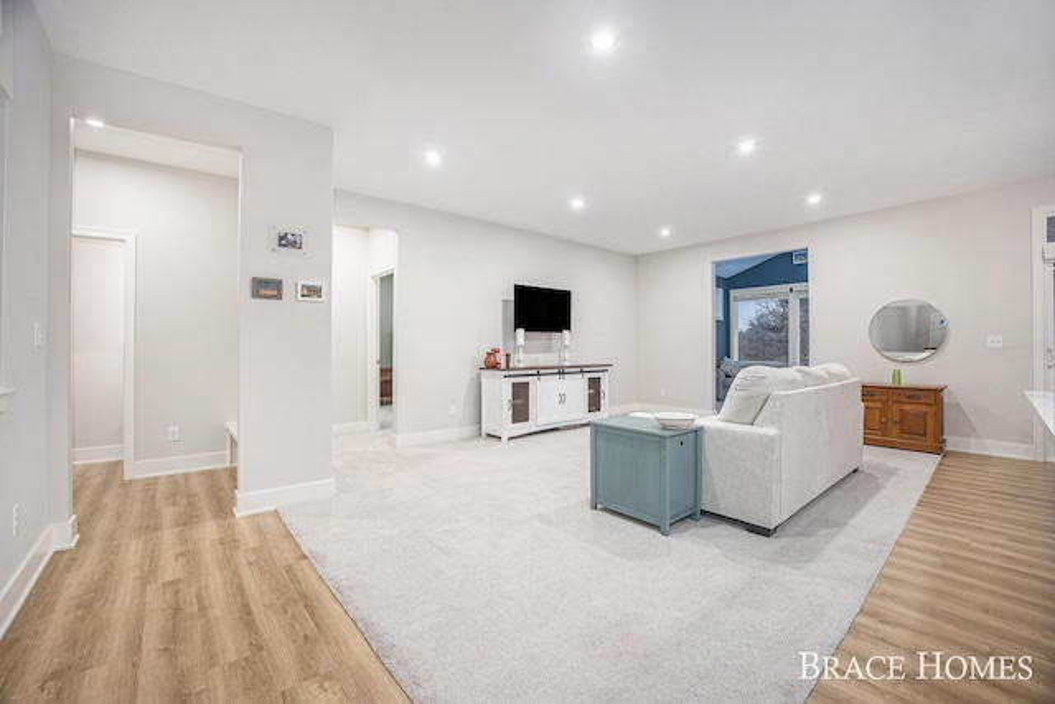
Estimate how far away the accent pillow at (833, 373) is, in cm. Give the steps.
Edges: (813, 367), (853, 378)
Physical size ≈ 33.3 cm
Size in the image = √((853 − 813)² + (378 − 367)²) = 41 px
Focal length ≈ 460 px
Depth = focal length × physical size ÷ size in the image = 460 × 33.3 ÷ 41 = 373.6 cm
